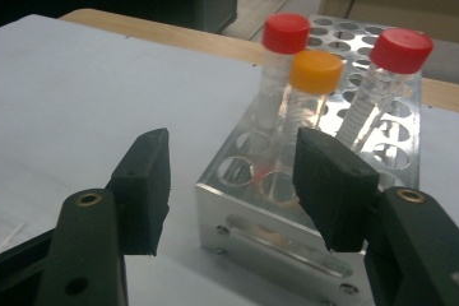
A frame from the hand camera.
the orange cap span across: 2.0 centimeters
